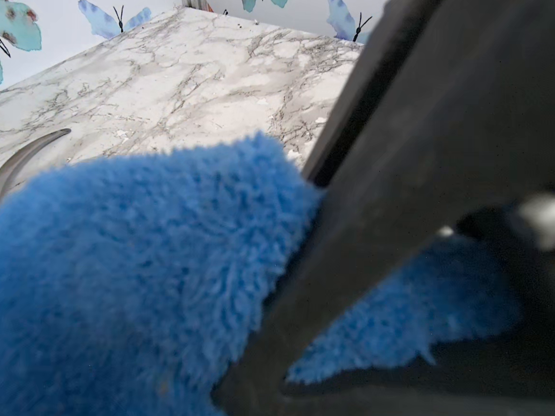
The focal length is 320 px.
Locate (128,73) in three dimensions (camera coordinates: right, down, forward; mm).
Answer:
(-208, -172, 464)

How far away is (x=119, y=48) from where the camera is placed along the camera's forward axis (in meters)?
0.522

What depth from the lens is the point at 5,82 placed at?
1.540 ft

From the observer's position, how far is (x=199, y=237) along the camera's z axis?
0.052 m

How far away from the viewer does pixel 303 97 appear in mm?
418

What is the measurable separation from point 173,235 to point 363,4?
0.619 metres

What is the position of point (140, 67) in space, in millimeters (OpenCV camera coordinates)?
(-195, -183, 476)

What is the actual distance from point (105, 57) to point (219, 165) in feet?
1.799

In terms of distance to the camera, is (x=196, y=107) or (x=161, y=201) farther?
(x=196, y=107)

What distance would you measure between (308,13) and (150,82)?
12.88 inches

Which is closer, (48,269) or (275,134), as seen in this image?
(48,269)

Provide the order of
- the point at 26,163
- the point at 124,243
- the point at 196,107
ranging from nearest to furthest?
the point at 124,243
the point at 26,163
the point at 196,107

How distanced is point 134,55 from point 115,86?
0.090m

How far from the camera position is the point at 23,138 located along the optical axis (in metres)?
0.357

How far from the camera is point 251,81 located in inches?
17.60

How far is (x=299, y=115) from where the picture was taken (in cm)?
38.8

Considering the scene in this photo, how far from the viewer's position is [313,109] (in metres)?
0.397

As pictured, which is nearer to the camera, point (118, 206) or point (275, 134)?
point (118, 206)

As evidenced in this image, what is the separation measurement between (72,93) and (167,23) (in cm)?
24.1

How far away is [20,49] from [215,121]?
0.336 m

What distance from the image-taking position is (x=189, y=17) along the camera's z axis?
1.994ft

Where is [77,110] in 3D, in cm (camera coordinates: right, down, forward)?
(-24.3, -10.9, 39.8)

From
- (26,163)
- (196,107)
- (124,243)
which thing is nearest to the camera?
(124,243)
